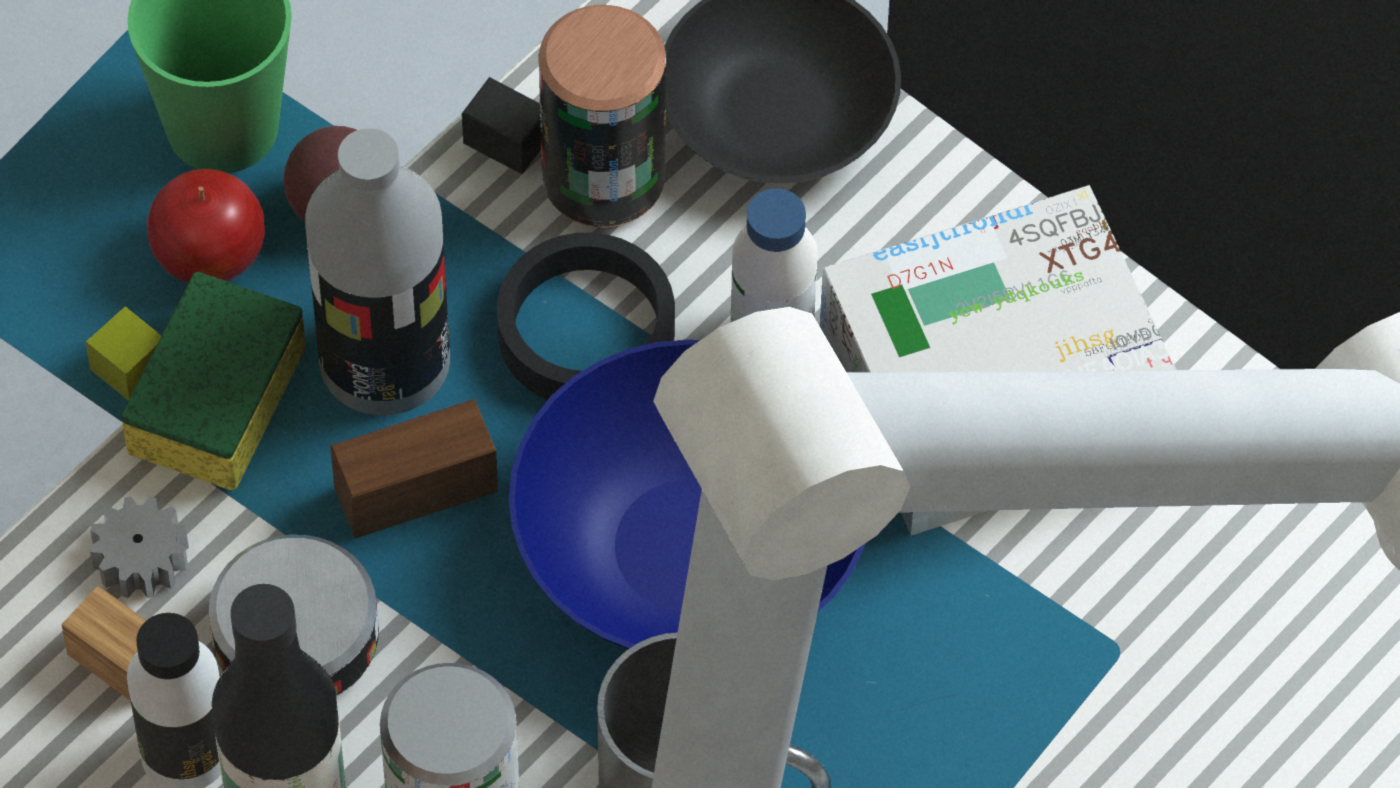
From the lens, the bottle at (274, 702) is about 2.6 meters away.
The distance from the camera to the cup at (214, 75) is 3.0 meters.
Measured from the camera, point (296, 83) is 3.9 meters away.
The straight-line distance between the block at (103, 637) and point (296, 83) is 1.1 meters.
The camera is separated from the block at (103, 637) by 2.8 meters.
